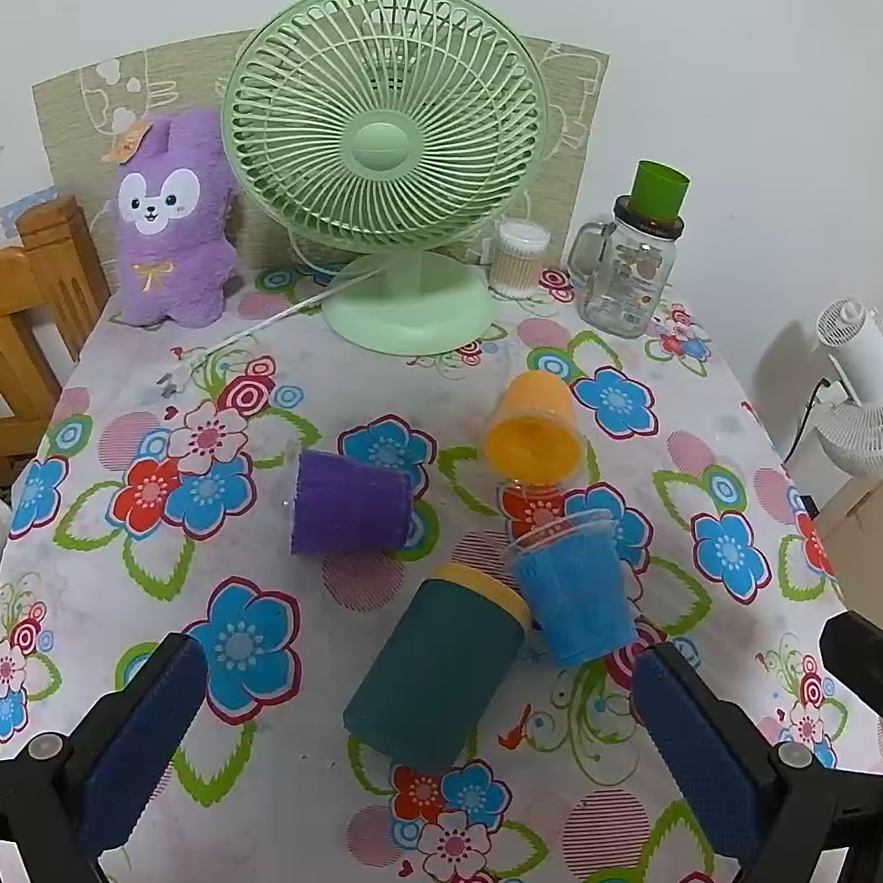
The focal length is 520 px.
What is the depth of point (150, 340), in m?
0.470
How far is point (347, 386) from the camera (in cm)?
44.1
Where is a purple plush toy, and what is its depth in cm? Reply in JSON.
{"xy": [176, 260], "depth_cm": 42.3}
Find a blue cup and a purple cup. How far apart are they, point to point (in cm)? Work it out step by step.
Blue cup: pixel (567, 569), depth: about 29.0 cm
Purple cup: pixel (349, 505), depth: about 30.5 cm
Gap across the image: about 13.4 cm
Depth gap = 30.5 - 29.0 = 1.5 cm
Straight-line distance = sqrt(gap across the image^2 + depth gap^2) = sqrt(13.4^2 + 1.5^2) = 13.5 cm
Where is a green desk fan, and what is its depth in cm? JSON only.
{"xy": [385, 113], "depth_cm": 24.9}
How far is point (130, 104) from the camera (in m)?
0.353
